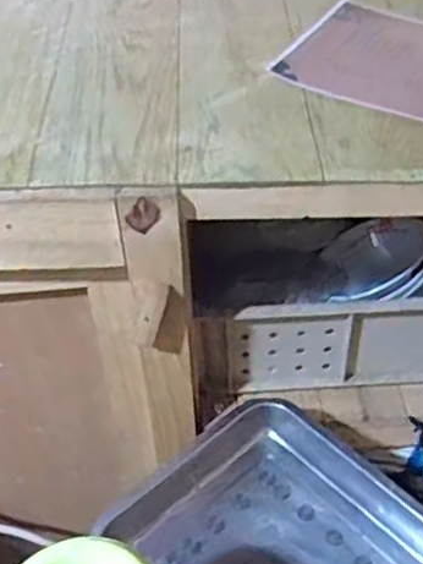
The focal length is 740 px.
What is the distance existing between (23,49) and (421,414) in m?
0.613

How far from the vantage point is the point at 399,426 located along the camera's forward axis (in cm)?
86.4

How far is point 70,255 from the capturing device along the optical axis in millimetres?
685

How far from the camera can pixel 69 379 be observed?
82.3cm

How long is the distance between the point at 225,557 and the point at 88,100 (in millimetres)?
462

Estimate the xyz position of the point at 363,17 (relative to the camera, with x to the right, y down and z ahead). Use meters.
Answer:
(0.181, -0.313, 0.895)

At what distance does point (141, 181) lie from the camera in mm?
651

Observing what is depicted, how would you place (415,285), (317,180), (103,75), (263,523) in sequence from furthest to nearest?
(415,285) → (103,75) → (263,523) → (317,180)

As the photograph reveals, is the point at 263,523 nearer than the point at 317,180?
No

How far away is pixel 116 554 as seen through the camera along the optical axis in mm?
497

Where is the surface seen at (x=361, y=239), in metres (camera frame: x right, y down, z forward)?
(0.195, -0.055, 0.962)

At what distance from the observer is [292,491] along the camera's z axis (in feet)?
2.448

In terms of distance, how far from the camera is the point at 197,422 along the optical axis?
84.2cm

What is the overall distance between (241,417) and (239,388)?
0.357 feet

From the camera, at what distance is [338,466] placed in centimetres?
74.7

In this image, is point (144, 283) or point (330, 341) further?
point (330, 341)

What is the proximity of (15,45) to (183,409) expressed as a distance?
438mm

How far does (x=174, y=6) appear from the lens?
0.919 metres

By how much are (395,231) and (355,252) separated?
0.193ft

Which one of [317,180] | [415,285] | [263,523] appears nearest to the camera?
[317,180]

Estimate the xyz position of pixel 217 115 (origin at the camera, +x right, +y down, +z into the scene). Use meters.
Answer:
(0.006, -0.160, 0.734)

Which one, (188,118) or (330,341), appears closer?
(188,118)

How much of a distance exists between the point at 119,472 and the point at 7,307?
0.889 ft
